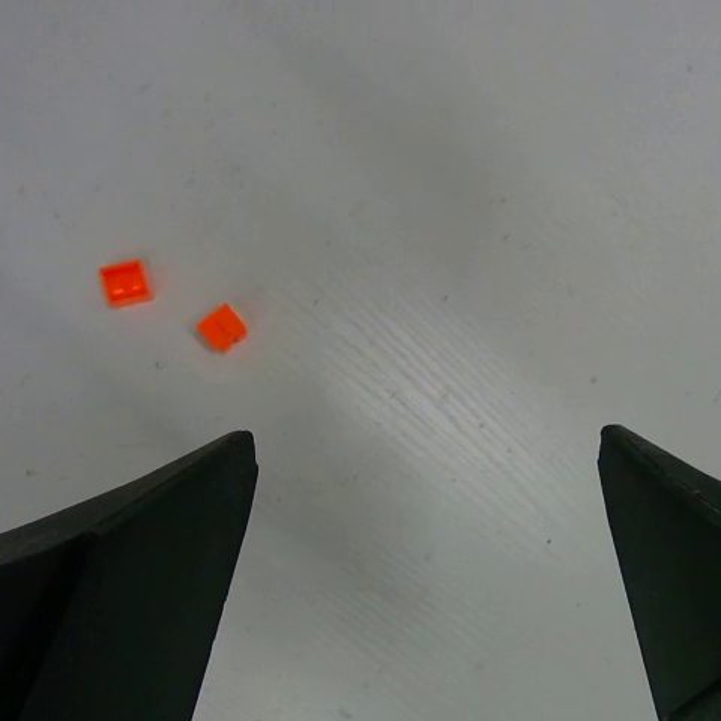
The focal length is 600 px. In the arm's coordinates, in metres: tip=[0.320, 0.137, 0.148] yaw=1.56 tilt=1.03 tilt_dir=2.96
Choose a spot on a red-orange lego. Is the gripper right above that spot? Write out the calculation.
Red-orange lego: pixel (223, 329)
Spot straight below the gripper: (363, 444)
Error right in the image ~ -0.061 m
Error up in the image ~ 0.047 m
Image right, in the arm's axes = (cos(yaw), sin(yaw)) = (cos(1.56), sin(1.56)) = (0.011, 1.000)
Image up, in the arm's axes = (-sin(yaw), cos(yaw)) = (-1.000, 0.011)
Move = error right * image right + error up * image up = -0.061 * (0.011, 1.000) + 0.047 * (-1.000, 0.011) = (-0.048, -0.060) m
Goal = tip + move = (0.320, 0.137) + (-0.048, -0.060) = (0.272, 0.077) m
Distance to move = sqrt((-0.048)**2 + (-0.060)**2) = 0.077 m
Lined up (within 0.02 m)? 0.077 >= 0.02, so no
